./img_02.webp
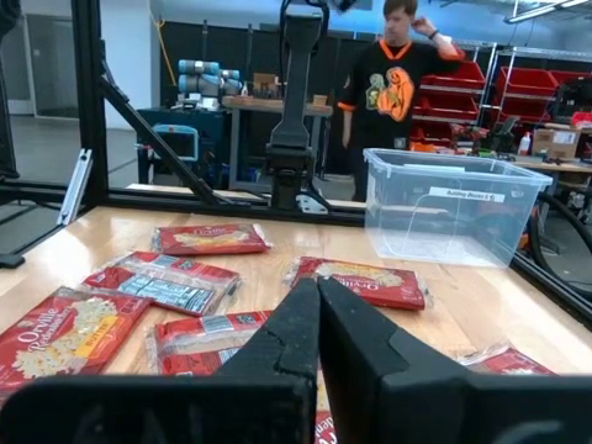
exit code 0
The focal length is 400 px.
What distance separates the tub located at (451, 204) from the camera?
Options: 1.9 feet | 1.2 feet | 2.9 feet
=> 1.9 feet
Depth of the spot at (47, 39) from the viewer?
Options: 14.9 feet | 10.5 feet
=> 14.9 feet
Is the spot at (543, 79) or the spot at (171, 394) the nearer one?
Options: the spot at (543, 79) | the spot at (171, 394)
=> the spot at (171, 394)
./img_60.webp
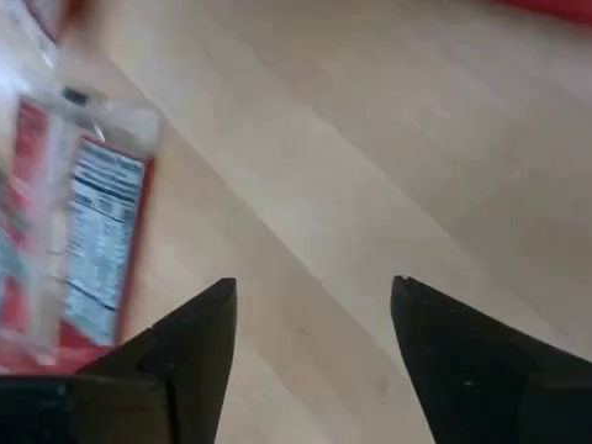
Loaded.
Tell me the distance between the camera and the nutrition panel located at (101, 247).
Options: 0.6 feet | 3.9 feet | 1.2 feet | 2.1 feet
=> 0.6 feet
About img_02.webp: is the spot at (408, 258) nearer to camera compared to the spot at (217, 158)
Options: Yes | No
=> Yes
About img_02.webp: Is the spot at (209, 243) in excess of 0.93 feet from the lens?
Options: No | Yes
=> Yes
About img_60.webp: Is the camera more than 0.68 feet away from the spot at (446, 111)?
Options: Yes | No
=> No
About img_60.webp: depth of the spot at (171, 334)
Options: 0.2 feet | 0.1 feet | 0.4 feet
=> 0.2 feet
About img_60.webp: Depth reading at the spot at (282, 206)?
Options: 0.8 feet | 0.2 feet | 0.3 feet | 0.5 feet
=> 0.5 feet
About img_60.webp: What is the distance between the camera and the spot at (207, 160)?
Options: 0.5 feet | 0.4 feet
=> 0.5 feet
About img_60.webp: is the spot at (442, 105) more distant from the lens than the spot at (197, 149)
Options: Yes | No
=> No
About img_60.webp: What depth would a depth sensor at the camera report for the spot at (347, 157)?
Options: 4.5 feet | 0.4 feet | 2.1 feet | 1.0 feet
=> 0.4 feet
